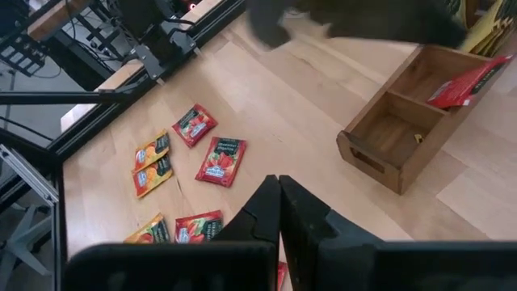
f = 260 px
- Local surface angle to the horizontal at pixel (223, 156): 1°
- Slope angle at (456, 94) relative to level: 51°
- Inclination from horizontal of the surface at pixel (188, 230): 3°
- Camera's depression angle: 51°
